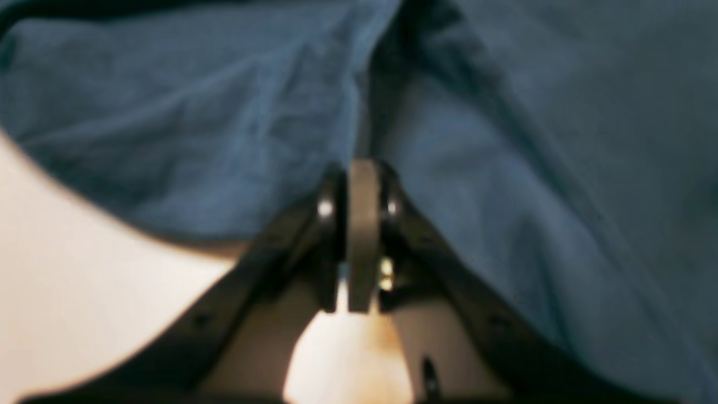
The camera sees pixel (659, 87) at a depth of 18 centimetres.
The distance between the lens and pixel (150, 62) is 18 centimetres.
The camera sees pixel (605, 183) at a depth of 17 centimetres.
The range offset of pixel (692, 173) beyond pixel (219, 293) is 11 centimetres.
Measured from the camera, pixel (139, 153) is 17 centimetres away.
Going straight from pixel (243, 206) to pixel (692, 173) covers 22 centimetres.
